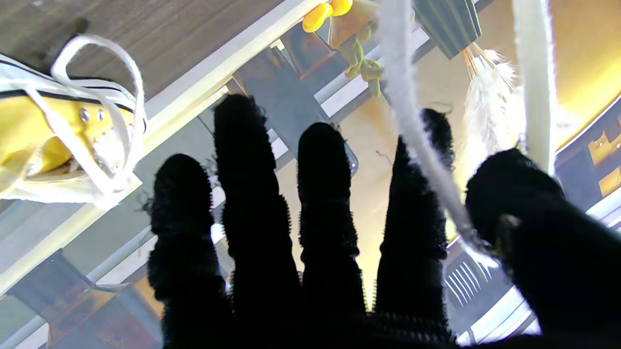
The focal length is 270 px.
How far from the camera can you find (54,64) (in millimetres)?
175

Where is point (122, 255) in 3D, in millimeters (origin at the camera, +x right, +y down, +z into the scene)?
(-297, 123, 421)

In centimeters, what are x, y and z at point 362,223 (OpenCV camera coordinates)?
(10.6, 8.8, 52.0)

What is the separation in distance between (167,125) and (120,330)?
35.5cm

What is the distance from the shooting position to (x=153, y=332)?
1.483ft

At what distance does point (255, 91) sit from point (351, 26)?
19.4cm

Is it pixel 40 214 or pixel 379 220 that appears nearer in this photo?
pixel 40 214

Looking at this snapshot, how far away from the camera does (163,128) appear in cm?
38.4

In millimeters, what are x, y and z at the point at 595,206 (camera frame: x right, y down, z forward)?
(718, 69, 648)

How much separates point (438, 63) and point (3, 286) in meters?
0.792

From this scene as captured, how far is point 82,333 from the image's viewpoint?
42.8 cm

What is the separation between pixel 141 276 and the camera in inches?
17.02

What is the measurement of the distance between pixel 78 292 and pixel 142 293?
3.67 inches

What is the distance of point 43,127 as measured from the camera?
0.142 m

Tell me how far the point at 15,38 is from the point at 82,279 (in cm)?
41.3

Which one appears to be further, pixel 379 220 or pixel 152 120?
pixel 379 220

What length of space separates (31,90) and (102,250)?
36.5cm

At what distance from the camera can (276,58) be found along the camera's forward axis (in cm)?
41.7

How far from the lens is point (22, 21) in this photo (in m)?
0.132

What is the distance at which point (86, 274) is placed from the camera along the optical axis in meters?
0.413

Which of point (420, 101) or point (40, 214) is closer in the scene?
point (40, 214)
